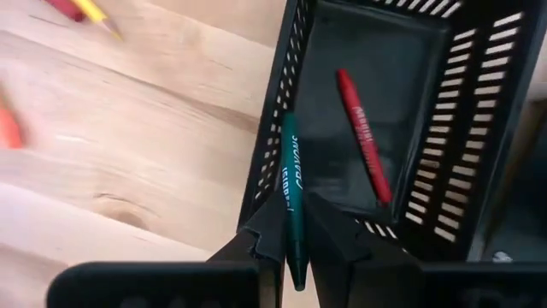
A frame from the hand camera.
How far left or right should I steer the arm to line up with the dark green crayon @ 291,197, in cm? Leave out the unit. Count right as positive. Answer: -0.3
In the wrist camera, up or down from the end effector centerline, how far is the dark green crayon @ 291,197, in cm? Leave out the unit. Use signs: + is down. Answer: -0.5
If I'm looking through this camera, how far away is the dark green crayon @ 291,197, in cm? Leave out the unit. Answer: 10.3
